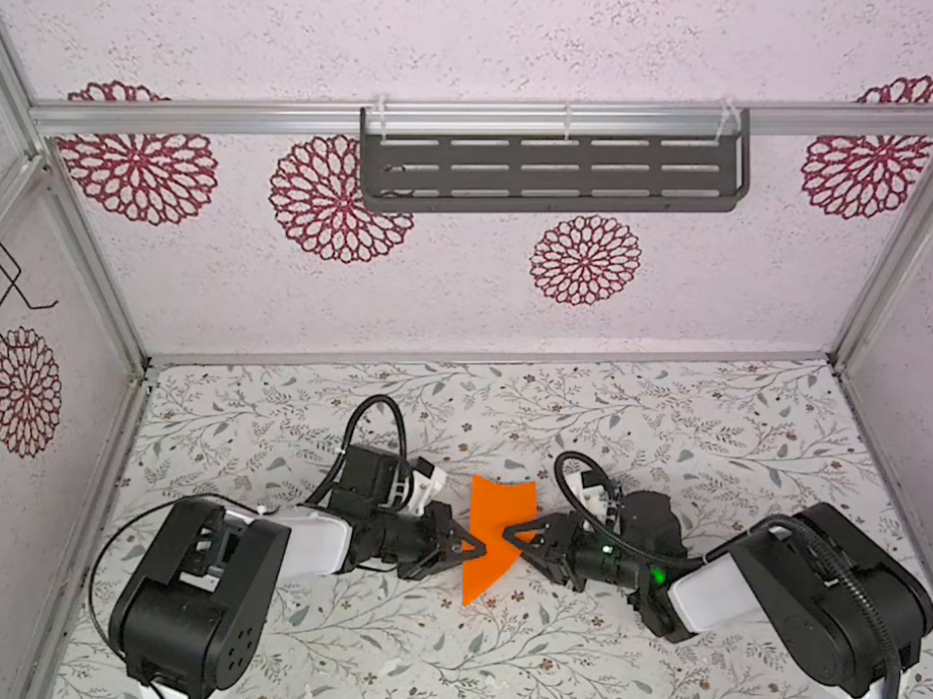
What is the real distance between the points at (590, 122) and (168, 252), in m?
0.638
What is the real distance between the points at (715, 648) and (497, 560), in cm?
29.0
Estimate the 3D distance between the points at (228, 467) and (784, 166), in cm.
89.6
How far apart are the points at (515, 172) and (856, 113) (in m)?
0.444
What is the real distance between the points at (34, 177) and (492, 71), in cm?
58.6
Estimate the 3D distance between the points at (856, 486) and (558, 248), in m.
0.559
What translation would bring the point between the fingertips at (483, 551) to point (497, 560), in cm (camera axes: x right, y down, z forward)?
1.8, 1.0, -1.1
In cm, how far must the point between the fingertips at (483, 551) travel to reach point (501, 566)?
3.1
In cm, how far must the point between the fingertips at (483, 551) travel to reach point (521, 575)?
6.1
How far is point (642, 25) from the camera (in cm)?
88.3
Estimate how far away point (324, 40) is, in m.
0.886
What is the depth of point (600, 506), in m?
0.940
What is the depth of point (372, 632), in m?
0.938
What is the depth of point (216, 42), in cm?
89.2
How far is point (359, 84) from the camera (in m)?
0.930
